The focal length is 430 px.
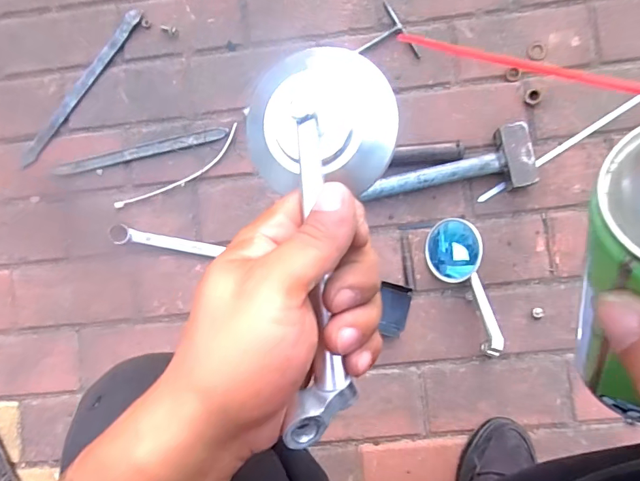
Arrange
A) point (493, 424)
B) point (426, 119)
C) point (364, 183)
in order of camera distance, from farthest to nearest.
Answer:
point (426, 119) > point (493, 424) > point (364, 183)

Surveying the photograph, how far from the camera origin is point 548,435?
0.589 meters

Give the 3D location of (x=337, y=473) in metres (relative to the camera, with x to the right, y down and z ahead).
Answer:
(0.024, 0.330, 0.610)

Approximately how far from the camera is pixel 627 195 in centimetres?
12.8

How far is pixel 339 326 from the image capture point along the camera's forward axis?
7.51 inches

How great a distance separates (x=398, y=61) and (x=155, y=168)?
39.9 cm

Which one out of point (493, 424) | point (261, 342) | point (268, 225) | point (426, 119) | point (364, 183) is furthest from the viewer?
point (426, 119)

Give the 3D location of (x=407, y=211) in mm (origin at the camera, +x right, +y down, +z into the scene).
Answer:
(128, -43, 631)

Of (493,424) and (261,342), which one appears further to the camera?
(493,424)

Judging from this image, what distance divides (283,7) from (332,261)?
0.610 meters

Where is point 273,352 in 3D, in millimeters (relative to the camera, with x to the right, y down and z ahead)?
(-17, 41, 157)

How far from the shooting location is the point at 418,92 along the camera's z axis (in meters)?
0.644

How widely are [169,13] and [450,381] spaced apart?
69.5 centimetres

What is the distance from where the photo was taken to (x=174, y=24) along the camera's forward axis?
26.31 inches

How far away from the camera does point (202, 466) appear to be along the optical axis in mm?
172

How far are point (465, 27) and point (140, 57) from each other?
1.643 ft

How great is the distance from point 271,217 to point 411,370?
482mm

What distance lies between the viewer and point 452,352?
2.036 ft

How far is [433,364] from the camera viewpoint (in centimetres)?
61.5

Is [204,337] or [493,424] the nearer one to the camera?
[204,337]

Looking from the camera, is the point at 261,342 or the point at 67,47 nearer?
the point at 261,342

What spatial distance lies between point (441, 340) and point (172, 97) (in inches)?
21.63

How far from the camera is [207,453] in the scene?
0.556 ft
